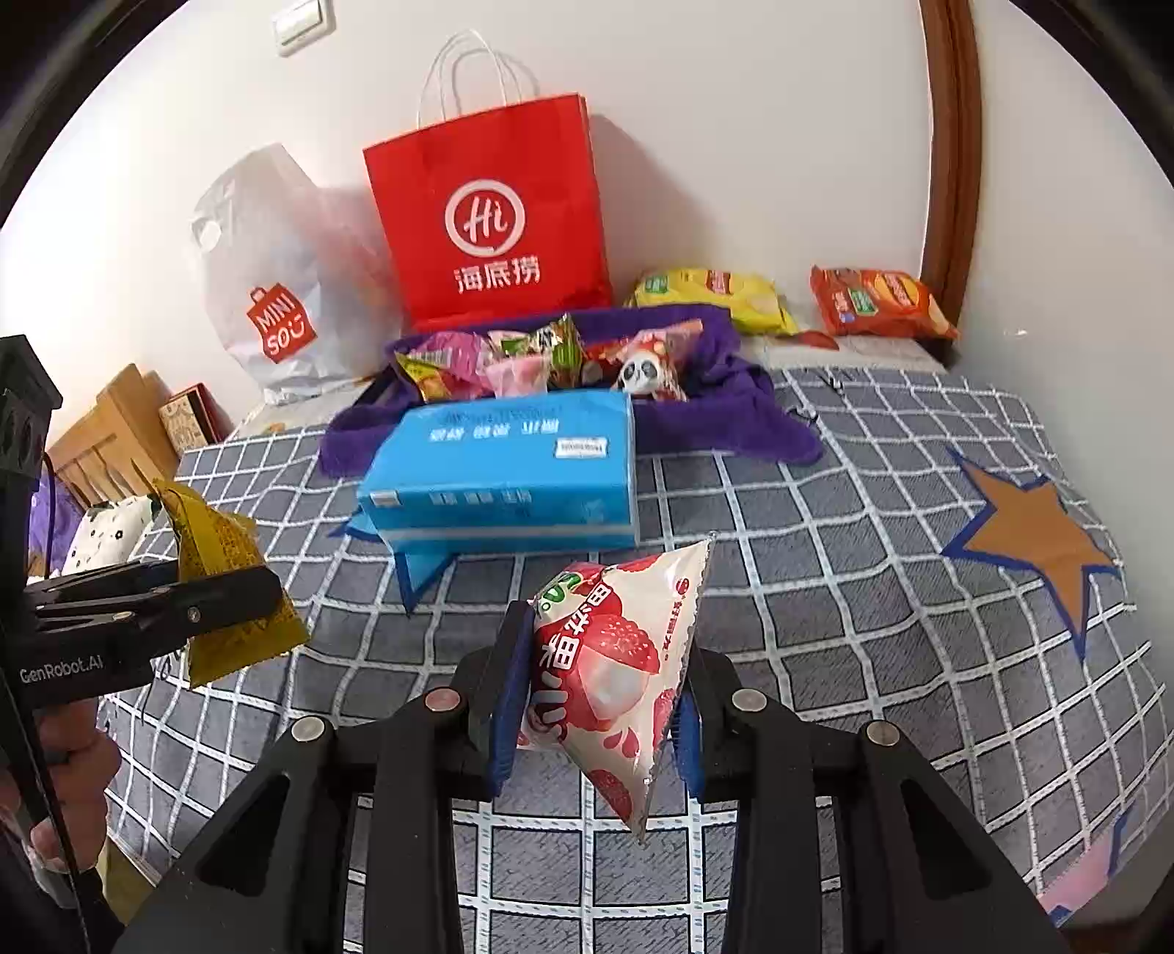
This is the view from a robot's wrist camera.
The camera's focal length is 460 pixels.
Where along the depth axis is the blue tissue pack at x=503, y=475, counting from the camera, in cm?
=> Relative to the camera, the blue tissue pack at x=503, y=475 sits at a depth of 22.6 cm.
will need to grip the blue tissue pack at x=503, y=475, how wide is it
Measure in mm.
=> Measured across, the blue tissue pack at x=503, y=475 comes to 93 mm.
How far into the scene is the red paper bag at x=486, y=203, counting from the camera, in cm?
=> The camera is separated from the red paper bag at x=486, y=203 by 37.4 cm.
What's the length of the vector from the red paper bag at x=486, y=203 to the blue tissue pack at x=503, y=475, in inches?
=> The real-world distance between the red paper bag at x=486, y=203 and the blue tissue pack at x=503, y=475 is approximately 12.8 in.
